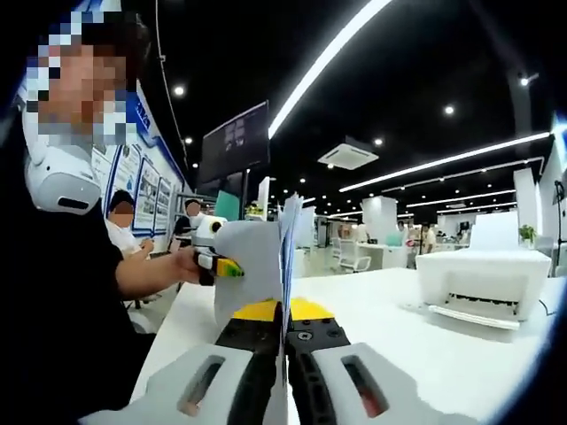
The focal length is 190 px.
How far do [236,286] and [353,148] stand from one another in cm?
328.6

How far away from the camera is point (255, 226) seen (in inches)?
10.28

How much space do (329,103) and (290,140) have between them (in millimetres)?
1313

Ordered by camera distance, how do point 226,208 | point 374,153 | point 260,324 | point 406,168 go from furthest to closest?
point 406,168 → point 374,153 → point 226,208 → point 260,324

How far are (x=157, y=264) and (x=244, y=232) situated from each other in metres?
0.250

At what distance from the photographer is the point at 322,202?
5513 mm

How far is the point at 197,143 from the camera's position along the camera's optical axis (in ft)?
12.567

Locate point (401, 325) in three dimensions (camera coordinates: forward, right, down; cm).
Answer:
(29.2, 26.0, 24.0)

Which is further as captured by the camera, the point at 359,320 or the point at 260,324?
the point at 359,320

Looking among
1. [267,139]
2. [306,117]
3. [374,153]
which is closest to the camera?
[267,139]

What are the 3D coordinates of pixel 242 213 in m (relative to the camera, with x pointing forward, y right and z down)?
(1.075, -0.233, -0.009)

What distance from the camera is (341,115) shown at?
8.621ft

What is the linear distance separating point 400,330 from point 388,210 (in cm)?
575.2

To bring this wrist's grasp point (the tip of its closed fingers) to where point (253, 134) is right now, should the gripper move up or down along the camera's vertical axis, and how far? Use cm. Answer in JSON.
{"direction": "up", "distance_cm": 47.2}

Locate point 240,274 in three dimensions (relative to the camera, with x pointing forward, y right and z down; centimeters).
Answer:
(26.5, -6.2, 8.9)

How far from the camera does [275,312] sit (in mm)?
90

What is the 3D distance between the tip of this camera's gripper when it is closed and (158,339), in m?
0.273

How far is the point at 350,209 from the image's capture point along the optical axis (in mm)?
5381

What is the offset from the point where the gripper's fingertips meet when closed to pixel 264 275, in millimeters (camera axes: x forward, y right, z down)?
(111, -35, 25)

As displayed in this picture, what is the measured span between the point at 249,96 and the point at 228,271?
2.867 meters

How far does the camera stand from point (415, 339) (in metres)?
0.222

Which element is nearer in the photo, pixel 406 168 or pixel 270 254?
pixel 270 254

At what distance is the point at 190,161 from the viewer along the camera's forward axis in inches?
188.51

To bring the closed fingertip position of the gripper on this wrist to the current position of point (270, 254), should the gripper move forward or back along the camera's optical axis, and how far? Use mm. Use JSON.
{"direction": "forward", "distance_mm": 106}

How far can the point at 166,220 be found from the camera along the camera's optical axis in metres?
3.772

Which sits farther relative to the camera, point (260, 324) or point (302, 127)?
point (302, 127)

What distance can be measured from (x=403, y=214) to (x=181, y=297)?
640.3cm
